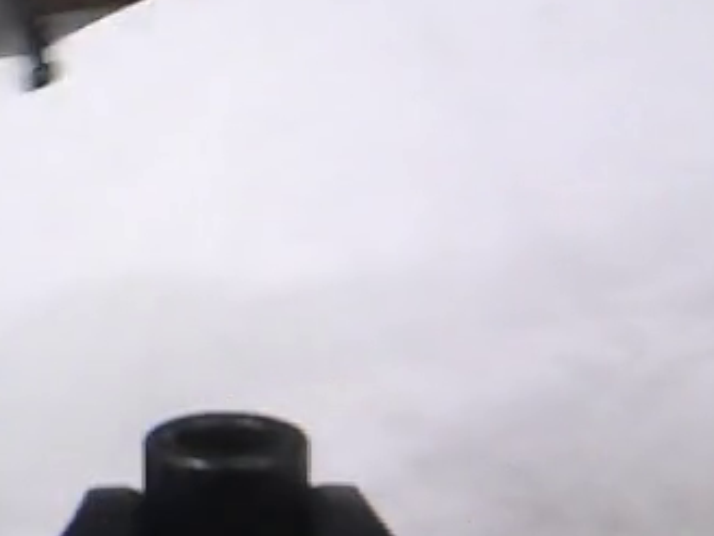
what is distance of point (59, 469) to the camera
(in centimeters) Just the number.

49.2

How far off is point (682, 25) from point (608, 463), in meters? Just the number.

0.242

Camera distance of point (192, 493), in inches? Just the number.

4.0

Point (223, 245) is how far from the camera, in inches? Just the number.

21.7

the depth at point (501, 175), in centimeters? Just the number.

52.3

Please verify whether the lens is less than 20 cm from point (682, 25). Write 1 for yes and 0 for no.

0

